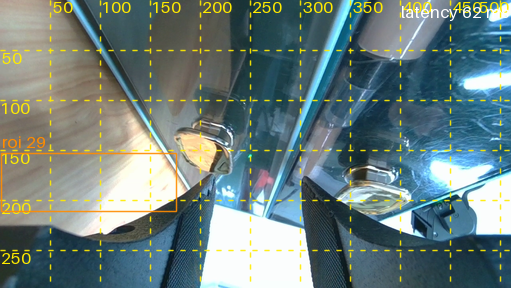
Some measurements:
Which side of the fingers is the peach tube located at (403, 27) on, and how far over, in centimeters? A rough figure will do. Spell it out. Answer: Right: four centimetres.
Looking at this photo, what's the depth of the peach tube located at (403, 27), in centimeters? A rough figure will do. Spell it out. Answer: Seven centimetres.
